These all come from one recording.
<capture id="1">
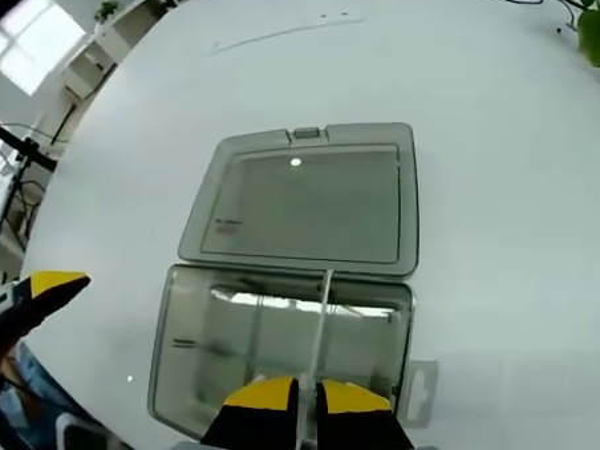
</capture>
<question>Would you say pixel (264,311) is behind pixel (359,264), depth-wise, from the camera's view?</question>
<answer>yes</answer>
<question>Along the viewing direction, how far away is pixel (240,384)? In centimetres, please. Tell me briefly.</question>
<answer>17.9 centimeters, roughly.</answer>
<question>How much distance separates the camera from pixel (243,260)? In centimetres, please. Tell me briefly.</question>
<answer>18.4 centimeters, roughly.</answer>
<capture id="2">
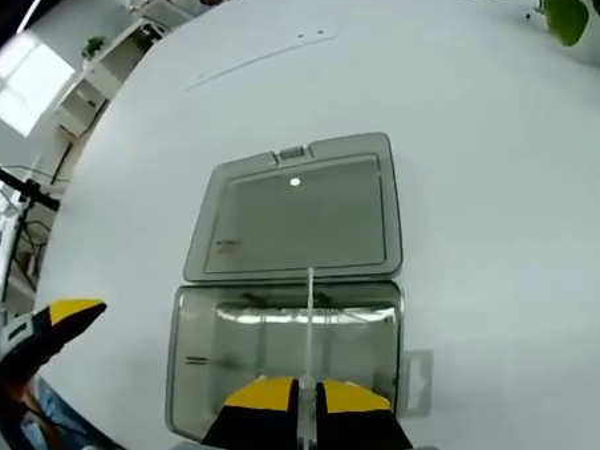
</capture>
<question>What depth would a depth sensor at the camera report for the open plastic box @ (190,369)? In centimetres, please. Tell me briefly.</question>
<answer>18.6 centimeters.</answer>
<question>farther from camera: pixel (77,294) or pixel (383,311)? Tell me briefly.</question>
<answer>Pixel (77,294).</answer>
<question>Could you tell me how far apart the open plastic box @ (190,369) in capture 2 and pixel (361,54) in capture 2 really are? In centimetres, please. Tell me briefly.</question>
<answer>I get 39.1 centimeters.</answer>
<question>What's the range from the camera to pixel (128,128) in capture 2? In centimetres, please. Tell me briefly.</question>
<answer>Its depth is about 50.7 centimeters.</answer>
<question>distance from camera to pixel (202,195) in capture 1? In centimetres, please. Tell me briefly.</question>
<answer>I'd estimate 21.7 centimeters.</answer>
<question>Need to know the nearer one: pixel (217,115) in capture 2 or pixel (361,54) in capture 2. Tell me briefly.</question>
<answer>That would be pixel (361,54) in capture 2.</answer>
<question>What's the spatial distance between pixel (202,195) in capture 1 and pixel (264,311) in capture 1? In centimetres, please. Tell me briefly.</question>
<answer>I get 10.4 centimeters.</answer>
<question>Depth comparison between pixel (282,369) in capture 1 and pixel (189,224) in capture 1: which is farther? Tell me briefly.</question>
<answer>Looks like pixel (189,224) in capture 1.</answer>
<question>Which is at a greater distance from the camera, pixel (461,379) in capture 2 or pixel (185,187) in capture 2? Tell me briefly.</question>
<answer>Pixel (185,187) in capture 2 lies farther out.</answer>
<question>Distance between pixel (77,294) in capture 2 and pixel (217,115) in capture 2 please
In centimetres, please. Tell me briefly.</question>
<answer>About 36.1 centimeters, straight-line.</answer>
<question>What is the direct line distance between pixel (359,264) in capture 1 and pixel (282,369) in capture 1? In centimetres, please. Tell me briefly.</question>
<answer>That's roughly 9.1 centimeters.</answer>
